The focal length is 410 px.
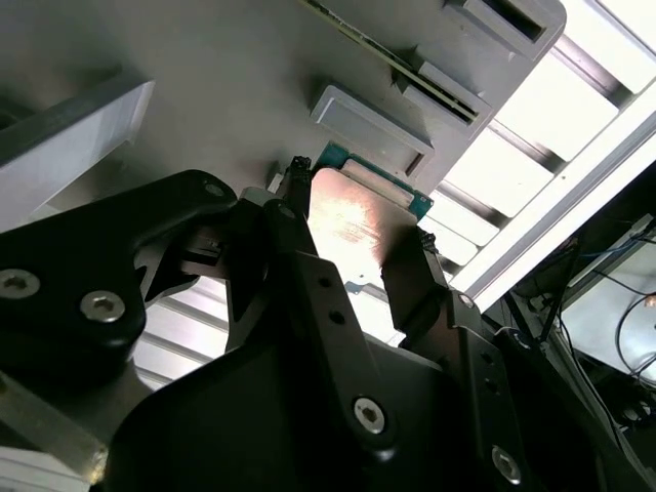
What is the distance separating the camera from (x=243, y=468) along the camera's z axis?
0.183ft

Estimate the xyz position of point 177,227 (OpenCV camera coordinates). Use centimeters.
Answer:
(-3.4, -0.4, 9.4)

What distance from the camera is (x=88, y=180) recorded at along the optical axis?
0.692ft

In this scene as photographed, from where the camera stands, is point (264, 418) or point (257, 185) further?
point (257, 185)

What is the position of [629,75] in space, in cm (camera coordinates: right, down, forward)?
(13.8, -7.7, 18.3)

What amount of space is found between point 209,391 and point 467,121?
0.147 meters

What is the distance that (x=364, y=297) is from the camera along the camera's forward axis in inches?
10.24

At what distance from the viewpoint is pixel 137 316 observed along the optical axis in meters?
0.068

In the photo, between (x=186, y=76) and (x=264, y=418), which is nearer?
(x=264, y=418)

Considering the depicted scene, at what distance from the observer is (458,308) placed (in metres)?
0.111

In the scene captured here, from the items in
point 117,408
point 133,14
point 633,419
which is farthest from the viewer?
point 633,419

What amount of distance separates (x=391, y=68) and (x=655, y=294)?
1352 mm

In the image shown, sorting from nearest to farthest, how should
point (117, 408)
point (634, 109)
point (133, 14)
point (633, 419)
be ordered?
point (117, 408), point (133, 14), point (634, 109), point (633, 419)

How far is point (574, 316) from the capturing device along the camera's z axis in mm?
1212

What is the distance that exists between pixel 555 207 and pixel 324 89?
0.471 ft

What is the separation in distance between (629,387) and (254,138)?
187.2 cm

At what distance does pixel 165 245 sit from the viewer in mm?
94

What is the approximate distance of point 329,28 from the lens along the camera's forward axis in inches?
6.62

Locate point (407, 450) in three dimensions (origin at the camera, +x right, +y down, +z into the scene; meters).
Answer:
(0.013, 0.033, 0.065)

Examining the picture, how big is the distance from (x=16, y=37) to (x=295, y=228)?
0.165 metres

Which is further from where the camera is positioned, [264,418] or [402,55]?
[402,55]

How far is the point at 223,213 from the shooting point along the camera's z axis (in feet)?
0.347

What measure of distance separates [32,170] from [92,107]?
0.127ft
